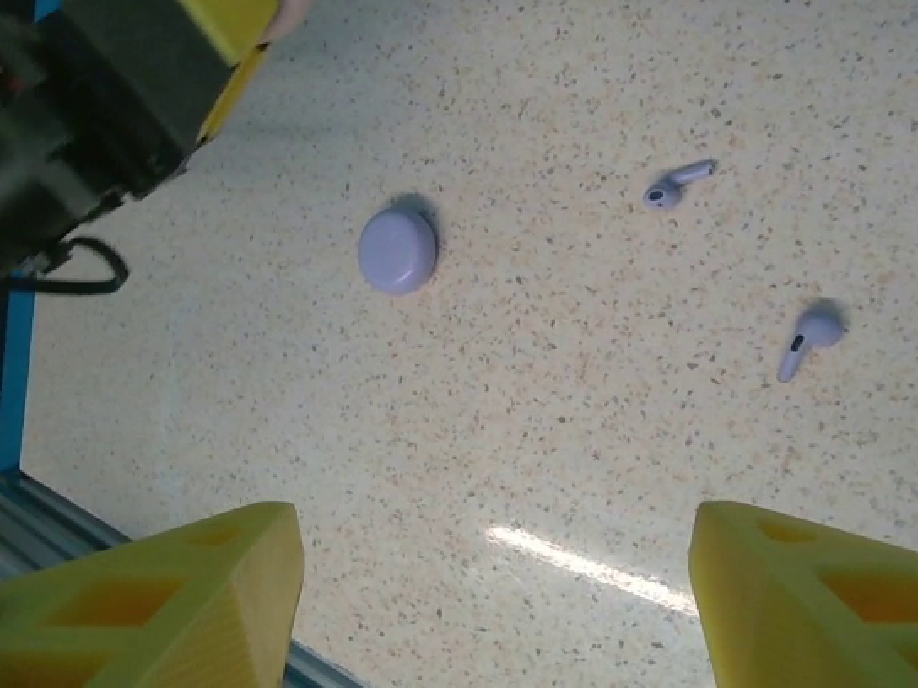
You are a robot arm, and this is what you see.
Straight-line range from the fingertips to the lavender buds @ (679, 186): 238 mm.
